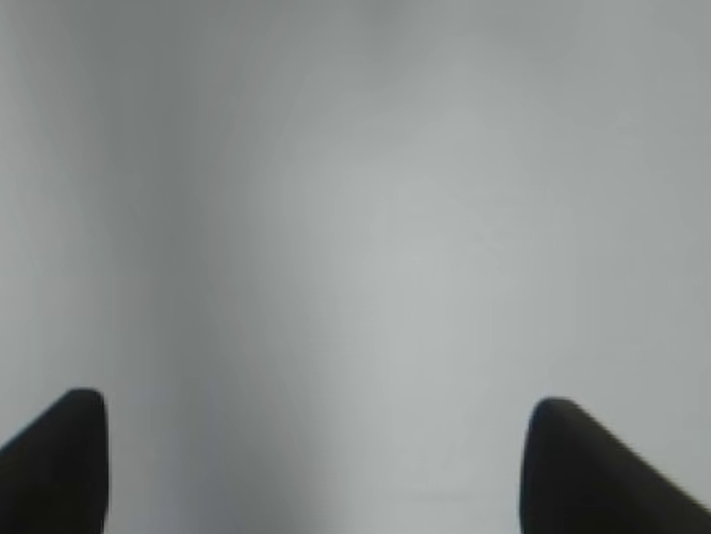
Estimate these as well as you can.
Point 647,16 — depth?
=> It's about 21.5 cm away.
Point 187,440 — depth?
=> It's about 24.5 cm away.
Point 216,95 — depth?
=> It's about 21.7 cm away.
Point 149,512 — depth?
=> It's about 25.2 cm away.
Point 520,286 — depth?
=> It's about 23.4 cm away.
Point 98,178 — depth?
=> It's about 22.3 cm away.
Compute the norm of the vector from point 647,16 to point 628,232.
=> Straight line: 6.0 cm.
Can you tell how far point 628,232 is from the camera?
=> Its depth is about 23.1 cm.
